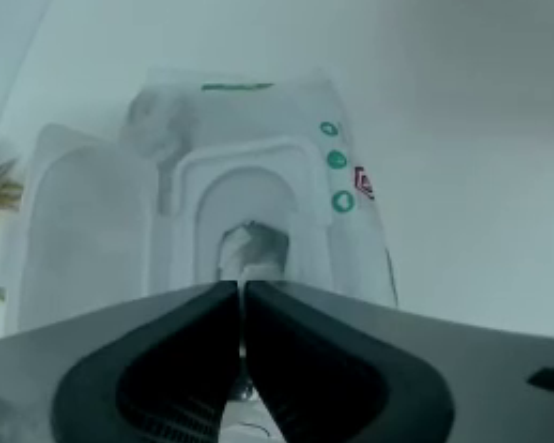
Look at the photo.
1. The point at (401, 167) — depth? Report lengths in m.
Around 0.173m
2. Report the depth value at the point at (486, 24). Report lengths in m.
Around 0.197m
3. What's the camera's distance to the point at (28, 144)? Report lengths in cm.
Around 16.3cm
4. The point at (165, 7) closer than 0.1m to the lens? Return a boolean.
False
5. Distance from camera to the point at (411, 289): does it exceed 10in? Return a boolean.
False
